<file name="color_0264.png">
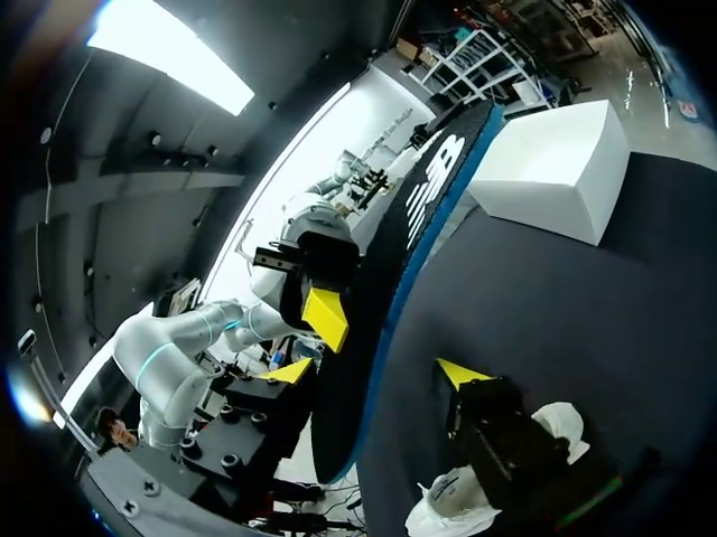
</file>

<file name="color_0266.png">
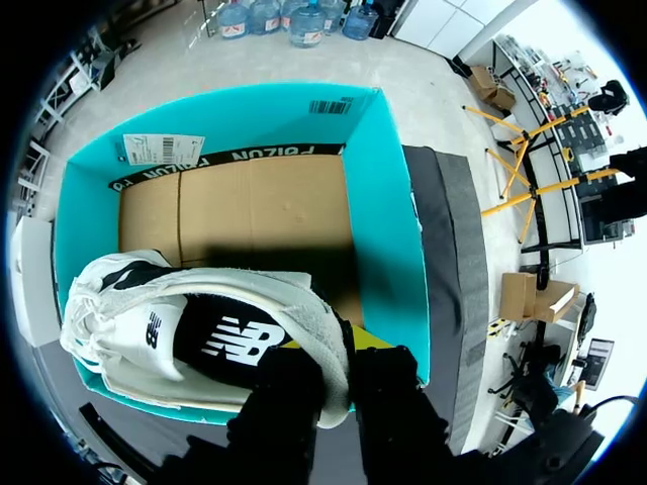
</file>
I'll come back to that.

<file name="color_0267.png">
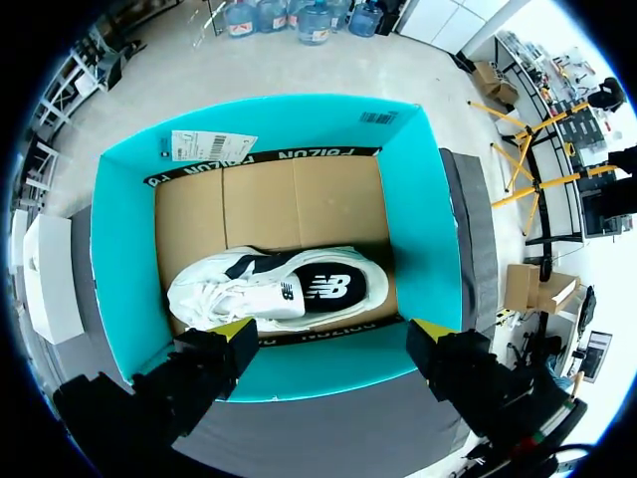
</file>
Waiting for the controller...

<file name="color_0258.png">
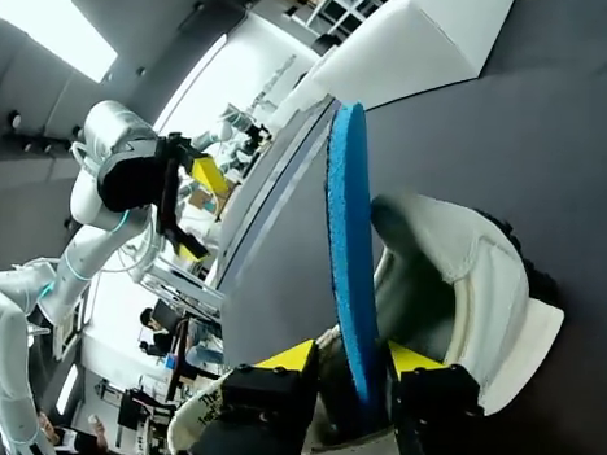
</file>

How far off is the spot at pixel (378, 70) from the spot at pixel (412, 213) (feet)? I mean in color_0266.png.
About 6.1 feet
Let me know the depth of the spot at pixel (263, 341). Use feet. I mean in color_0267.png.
About 0.9 feet
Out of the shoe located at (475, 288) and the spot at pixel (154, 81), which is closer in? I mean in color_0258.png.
The shoe located at (475, 288)
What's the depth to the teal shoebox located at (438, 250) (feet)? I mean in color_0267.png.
About 0.7 feet
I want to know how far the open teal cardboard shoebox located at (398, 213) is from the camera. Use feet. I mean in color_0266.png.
About 0.6 feet
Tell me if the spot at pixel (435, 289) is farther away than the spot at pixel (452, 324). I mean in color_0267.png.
Yes
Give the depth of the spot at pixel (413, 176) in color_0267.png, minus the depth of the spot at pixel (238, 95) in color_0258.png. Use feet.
-12.8 feet
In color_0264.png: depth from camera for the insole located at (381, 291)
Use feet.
About 0.3 feet
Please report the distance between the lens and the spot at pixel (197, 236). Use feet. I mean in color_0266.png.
About 0.8 feet
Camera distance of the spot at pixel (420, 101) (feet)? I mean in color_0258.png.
About 1.2 feet
